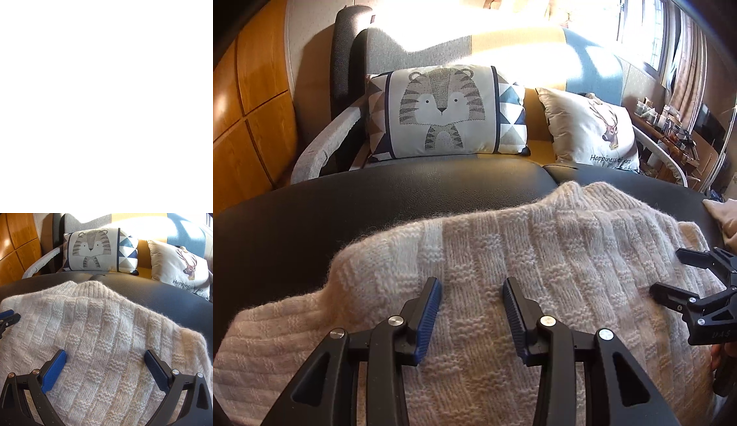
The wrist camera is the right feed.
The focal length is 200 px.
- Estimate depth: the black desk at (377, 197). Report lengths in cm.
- ~19.6 centimeters.
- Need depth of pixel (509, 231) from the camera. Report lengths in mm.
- ~142 millimeters.
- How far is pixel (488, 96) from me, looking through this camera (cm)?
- ~49.8 centimeters.
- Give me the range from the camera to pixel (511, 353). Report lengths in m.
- ~0.095 meters.
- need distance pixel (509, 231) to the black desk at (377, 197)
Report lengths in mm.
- ~143 millimeters.
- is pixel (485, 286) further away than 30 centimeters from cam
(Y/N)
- N.
